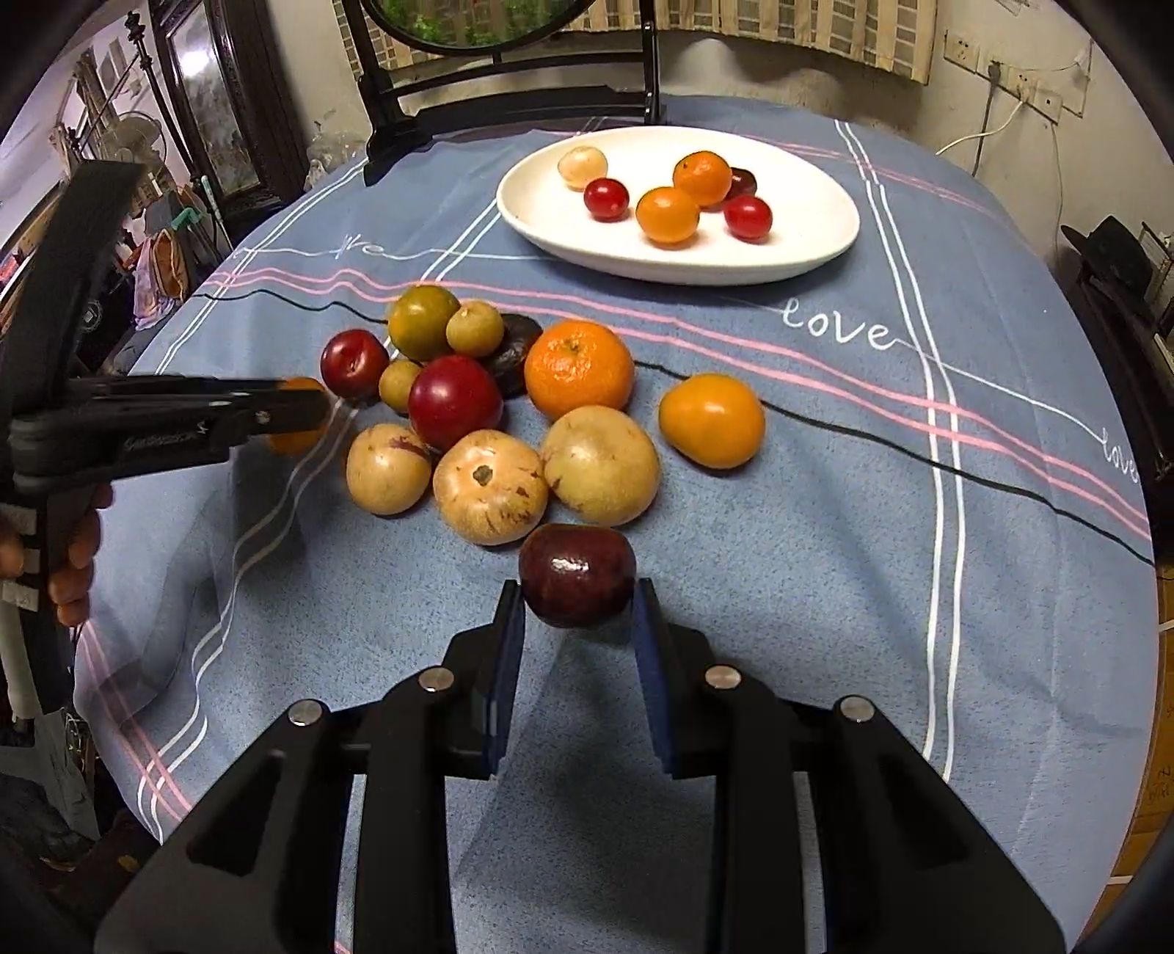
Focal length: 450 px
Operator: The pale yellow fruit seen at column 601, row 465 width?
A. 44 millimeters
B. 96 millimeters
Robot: A
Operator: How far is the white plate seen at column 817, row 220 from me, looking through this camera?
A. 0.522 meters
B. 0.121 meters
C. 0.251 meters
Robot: C
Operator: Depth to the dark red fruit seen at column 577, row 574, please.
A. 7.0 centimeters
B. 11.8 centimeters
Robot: B
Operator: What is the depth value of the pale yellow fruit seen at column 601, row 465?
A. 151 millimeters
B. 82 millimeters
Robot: A
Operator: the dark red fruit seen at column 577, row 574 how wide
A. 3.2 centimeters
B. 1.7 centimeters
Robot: A
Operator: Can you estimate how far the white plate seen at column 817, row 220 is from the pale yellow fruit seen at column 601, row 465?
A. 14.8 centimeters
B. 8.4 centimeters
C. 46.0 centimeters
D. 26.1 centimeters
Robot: D
